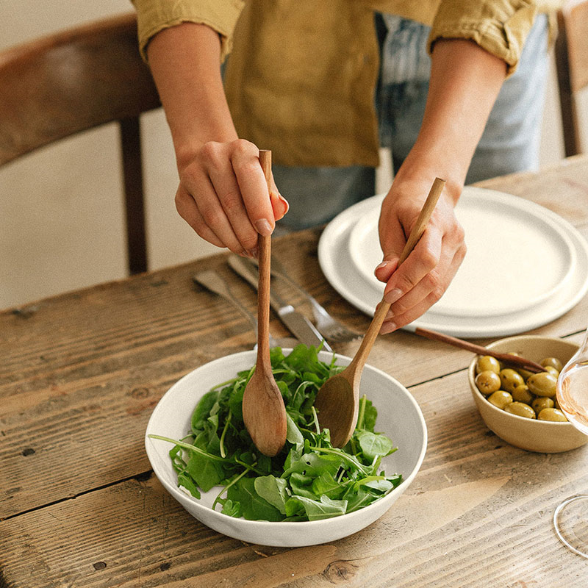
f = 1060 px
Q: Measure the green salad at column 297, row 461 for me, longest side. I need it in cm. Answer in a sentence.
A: The longest visible dimension of the green salad at column 297, row 461 is 20.9cm.
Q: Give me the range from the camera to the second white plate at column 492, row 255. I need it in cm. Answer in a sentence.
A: In camera coordinates, the second white plate at column 492, row 255 has a depth of 118.6cm.
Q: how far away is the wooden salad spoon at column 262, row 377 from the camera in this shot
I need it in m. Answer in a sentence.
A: Along the camera's viewing axis, the wooden salad spoon at column 262, row 377 is 0.867m out.
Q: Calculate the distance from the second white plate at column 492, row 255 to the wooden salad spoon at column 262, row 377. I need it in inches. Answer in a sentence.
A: The estimated distance from the wooden salad spoon at column 262, row 377 to the second white plate at column 492, row 255 is 16.5in.
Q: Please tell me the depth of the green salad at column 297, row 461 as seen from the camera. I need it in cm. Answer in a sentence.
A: The camera is separated from the green salad at column 297, row 461 by 84.0cm.
